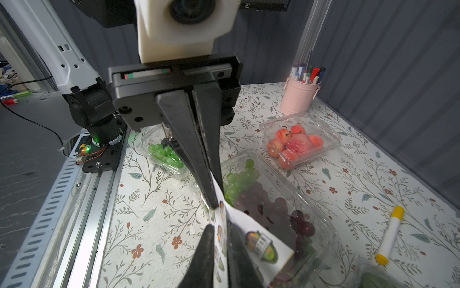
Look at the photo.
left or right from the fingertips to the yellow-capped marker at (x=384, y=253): Right.
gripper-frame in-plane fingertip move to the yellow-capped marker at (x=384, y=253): 27cm to the right; 19cm down.
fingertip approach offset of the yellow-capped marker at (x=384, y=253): 11cm.
